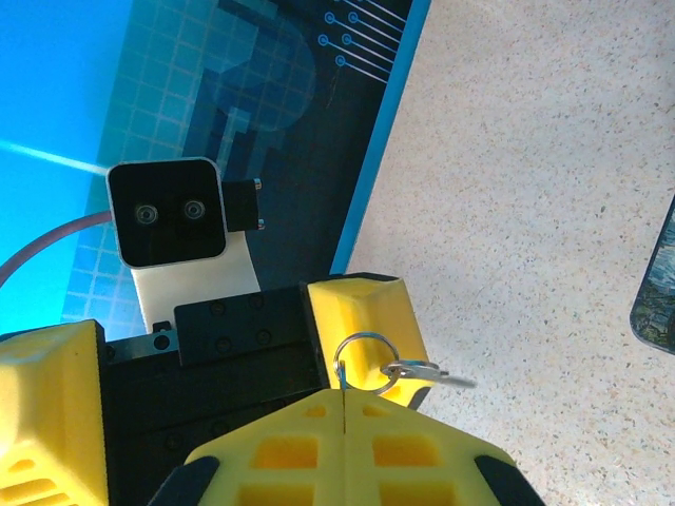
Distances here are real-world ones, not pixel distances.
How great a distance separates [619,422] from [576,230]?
0.506 ft

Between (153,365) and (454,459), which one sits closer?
(454,459)

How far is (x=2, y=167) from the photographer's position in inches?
21.92

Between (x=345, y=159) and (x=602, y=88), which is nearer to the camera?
(x=602, y=88)

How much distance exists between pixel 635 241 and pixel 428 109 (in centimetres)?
36.3

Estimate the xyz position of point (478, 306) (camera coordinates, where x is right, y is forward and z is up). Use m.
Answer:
(0.146, 0.431, -0.051)

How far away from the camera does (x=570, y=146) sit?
37.7cm

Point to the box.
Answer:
(659, 278)

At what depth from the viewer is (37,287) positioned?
603mm

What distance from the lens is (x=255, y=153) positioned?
2.250 ft

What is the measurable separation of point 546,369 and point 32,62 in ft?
2.336

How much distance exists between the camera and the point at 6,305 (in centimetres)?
59.4

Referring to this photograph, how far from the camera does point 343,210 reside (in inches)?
30.40

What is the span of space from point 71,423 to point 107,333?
2.107 feet

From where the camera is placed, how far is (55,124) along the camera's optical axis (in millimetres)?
569

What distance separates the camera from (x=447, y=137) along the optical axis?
540 millimetres

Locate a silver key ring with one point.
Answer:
(364, 357)

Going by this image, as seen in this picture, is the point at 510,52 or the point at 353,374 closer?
the point at 353,374

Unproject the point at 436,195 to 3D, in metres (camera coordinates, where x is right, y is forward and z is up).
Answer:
(0.126, 0.536, 0.080)
